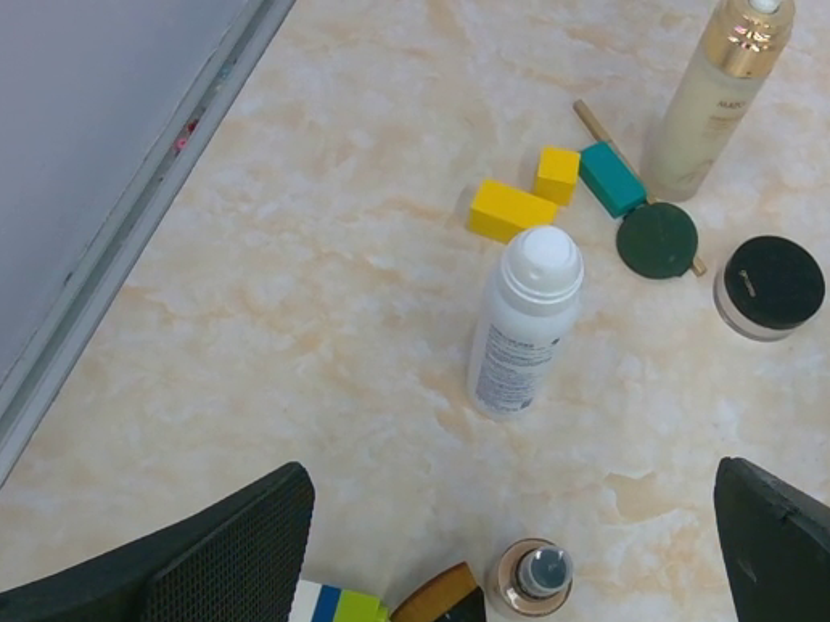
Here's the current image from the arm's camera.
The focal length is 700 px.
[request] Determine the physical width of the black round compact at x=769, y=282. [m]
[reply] 0.068m.
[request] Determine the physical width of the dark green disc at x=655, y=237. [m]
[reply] 0.052m.
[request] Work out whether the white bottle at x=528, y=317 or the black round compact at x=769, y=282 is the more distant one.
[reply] The black round compact.
